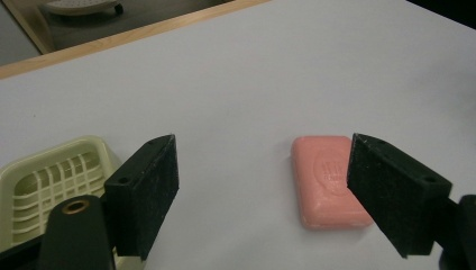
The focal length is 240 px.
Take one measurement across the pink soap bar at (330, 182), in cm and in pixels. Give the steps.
Real size ≈ 7.4 cm
Edge pixels: (324, 137), (337, 227)
Size in pixels = √((337 − 324)² + (227 − 137)²) = 91 px
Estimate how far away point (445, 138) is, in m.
0.245
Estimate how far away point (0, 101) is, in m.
0.278
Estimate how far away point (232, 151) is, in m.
0.237
